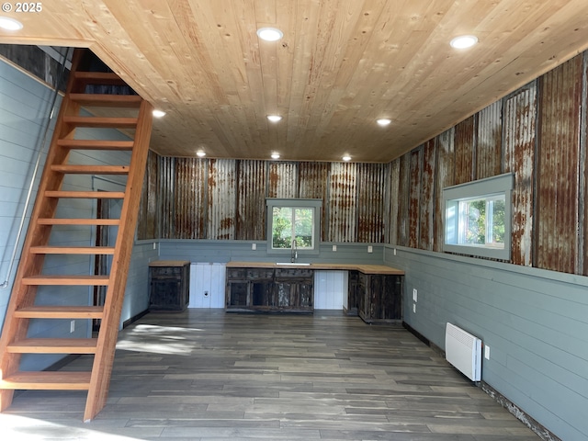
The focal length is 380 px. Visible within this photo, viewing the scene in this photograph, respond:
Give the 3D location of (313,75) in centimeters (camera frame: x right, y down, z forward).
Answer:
(17, -121, 315)

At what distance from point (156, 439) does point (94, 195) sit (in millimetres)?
2103

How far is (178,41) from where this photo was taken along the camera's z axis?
262cm

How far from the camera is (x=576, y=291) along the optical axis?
259cm

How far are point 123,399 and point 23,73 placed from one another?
2.92m

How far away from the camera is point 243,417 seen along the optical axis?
3010 millimetres

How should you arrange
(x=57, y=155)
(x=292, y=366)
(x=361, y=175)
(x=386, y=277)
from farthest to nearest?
(x=361, y=175)
(x=386, y=277)
(x=292, y=366)
(x=57, y=155)

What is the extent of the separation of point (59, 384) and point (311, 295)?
4392 mm

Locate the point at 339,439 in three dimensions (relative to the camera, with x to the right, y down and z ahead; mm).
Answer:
(329, 1583, 2721)

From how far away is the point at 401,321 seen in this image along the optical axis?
6180 millimetres

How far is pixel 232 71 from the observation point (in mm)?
3107

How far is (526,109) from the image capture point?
10.5ft

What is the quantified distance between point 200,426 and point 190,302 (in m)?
4.50

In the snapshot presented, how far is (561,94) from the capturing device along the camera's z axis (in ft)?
9.19

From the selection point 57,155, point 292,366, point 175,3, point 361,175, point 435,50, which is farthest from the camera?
point 361,175

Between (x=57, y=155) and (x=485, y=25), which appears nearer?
(x=485, y=25)

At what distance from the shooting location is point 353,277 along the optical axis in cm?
695

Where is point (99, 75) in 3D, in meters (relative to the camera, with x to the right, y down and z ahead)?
(-1.98, -1.48, 3.84)

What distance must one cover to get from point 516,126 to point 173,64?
2.98 m

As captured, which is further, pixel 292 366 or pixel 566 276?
pixel 292 366

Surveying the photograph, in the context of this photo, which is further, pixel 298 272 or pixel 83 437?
pixel 298 272

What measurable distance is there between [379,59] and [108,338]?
3.05 m

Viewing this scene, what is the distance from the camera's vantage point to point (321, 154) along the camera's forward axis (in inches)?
262
